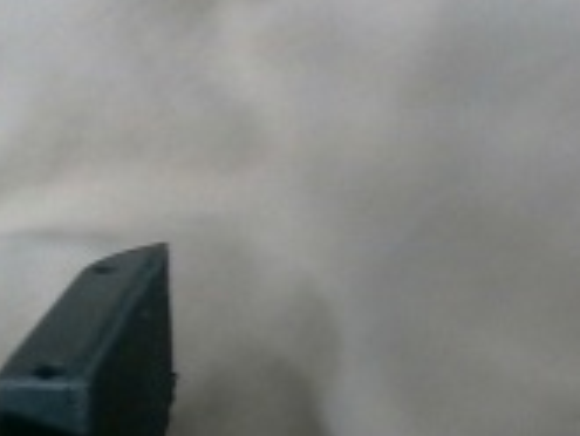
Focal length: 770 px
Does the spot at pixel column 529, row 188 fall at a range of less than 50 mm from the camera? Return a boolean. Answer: false
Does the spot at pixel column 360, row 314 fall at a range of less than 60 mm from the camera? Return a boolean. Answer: false
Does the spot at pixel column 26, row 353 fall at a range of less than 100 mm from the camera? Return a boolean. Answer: true
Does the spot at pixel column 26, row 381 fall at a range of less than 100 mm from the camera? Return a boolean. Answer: true
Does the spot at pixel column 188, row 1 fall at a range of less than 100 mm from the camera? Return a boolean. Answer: false
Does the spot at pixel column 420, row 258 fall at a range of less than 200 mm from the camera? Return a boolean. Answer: true
